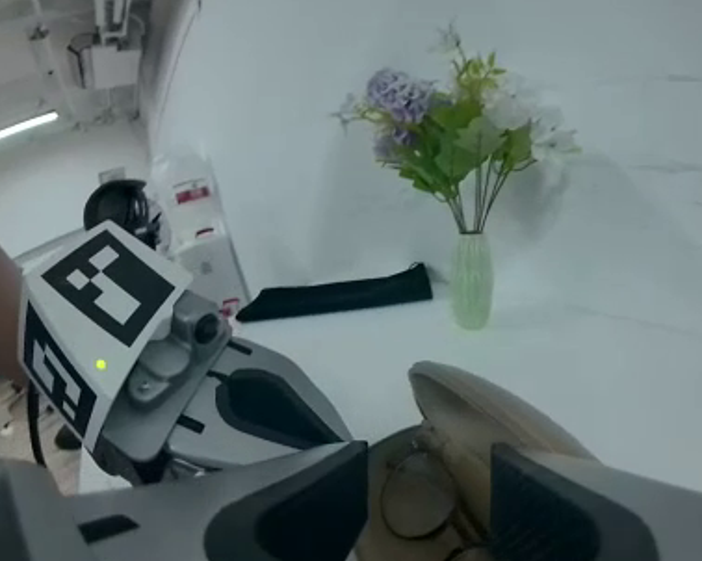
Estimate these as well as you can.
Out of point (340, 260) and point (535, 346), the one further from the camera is point (340, 260).
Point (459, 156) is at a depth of twenty-six centimetres.
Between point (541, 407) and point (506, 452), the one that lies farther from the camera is point (541, 407).
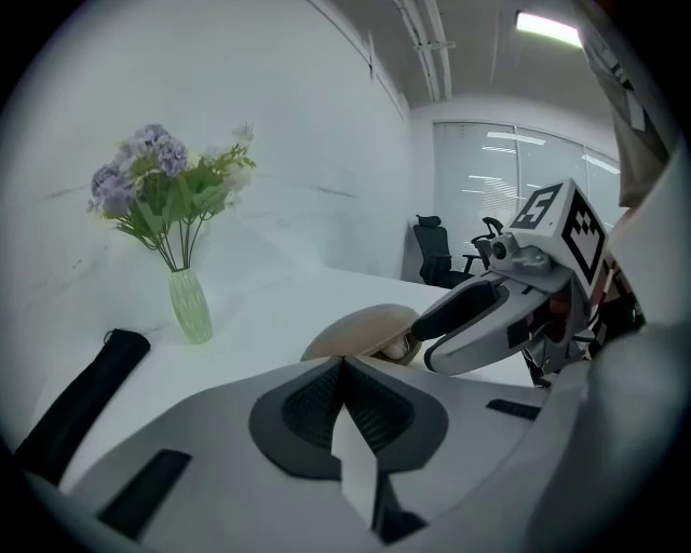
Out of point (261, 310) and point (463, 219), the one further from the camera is point (463, 219).
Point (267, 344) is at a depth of twenty-four centimetres.
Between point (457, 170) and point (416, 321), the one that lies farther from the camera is point (457, 170).
